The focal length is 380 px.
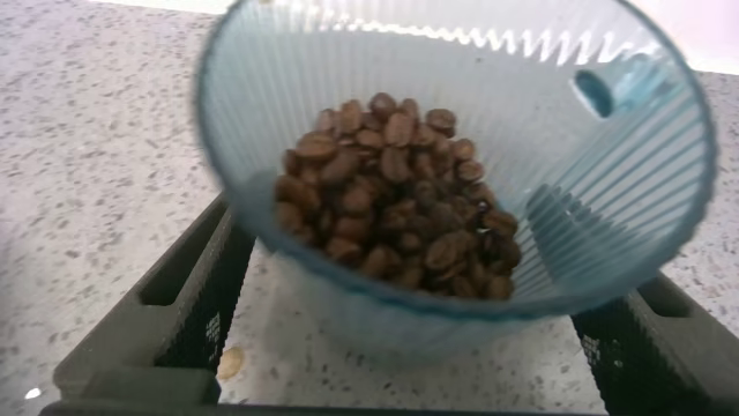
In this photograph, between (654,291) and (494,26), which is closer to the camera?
(654,291)

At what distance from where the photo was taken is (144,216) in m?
0.165

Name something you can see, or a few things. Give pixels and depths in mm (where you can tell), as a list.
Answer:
- cup (625,198)
- small tan crumb (231,364): 137 mm

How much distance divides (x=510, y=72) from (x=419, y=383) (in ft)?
0.369

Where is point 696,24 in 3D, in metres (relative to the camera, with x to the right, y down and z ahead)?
(0.188, -0.107, 0.212)

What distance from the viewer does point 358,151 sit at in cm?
11.0

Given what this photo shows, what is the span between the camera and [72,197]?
168 mm

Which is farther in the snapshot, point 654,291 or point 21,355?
point 21,355

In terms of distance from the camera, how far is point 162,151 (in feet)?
0.600

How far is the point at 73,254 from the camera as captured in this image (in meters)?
0.155

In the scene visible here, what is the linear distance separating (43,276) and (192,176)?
70 millimetres

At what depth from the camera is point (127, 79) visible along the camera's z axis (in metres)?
0.206

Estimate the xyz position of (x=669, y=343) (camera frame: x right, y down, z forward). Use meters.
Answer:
(0.057, 0.025, 0.070)

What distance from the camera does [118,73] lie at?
0.682 ft

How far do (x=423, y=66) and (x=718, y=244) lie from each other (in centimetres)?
16.4

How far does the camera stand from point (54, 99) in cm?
19.6
